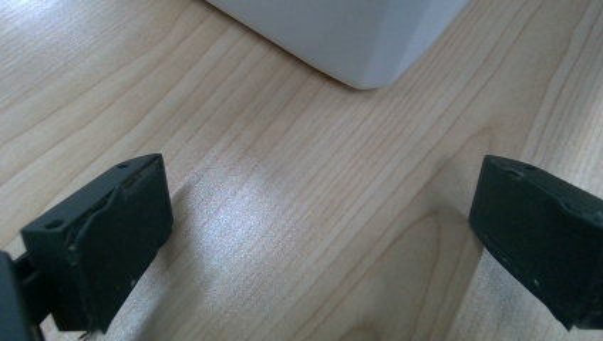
the spot at <100, 142> distance from lens:
110 mm
the spot at <187, 152> distance from viewpoint:
110 mm
lens-to-spot at <221, 54> distance:
127 mm
d(the spot at <376, 326>, the spot at <49, 80>):
148 mm
the spot at <221, 54> ↔ the spot at <543, 51> distance:
140 mm
measured depth of the spot at <376, 326>:
92 mm
